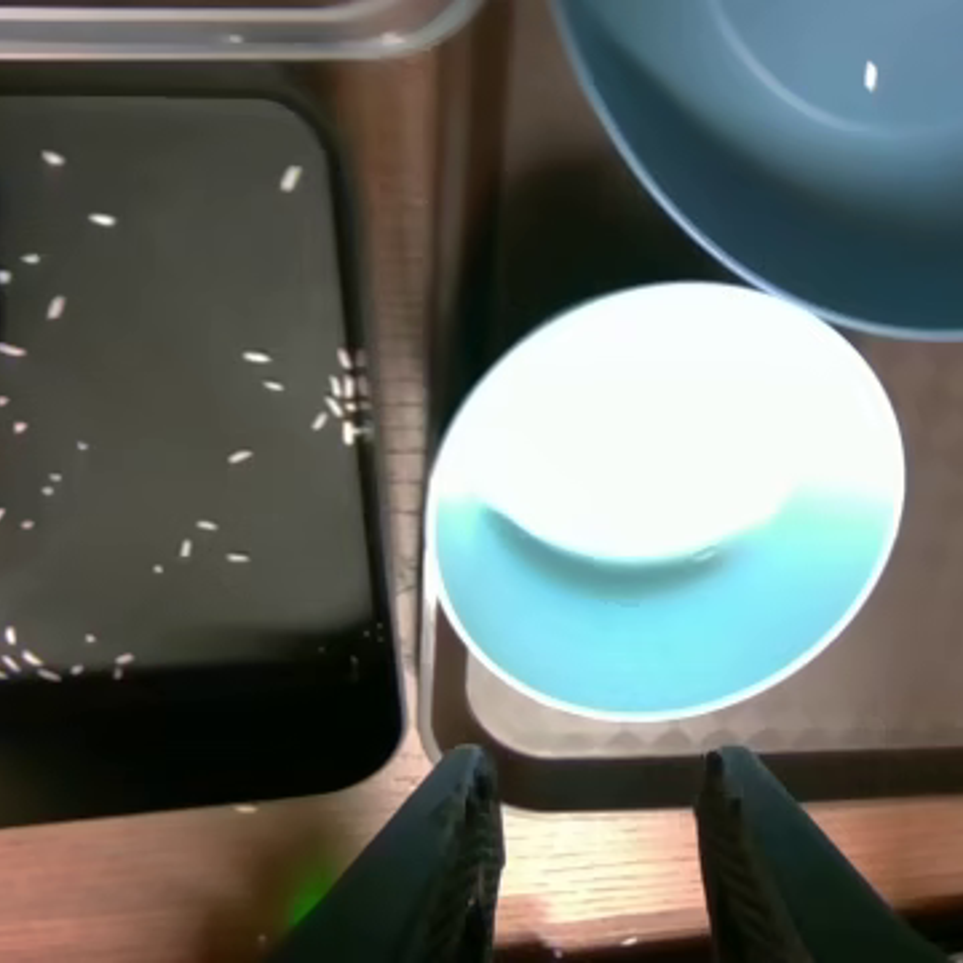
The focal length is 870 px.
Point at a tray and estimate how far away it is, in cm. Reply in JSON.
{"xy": [252, 710], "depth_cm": 26.3}
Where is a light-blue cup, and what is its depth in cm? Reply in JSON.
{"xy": [667, 485], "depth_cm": 26.0}
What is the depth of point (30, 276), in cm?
20.9
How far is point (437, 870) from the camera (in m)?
0.066
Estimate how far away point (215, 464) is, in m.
0.237
